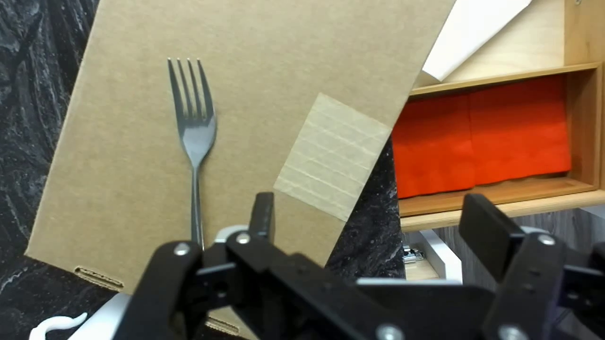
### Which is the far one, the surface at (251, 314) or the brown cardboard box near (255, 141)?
brown cardboard box near (255, 141)

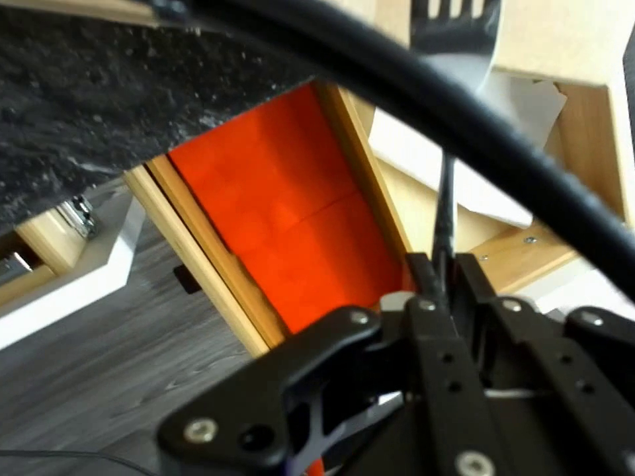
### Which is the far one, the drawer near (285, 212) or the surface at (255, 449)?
drawer near (285, 212)

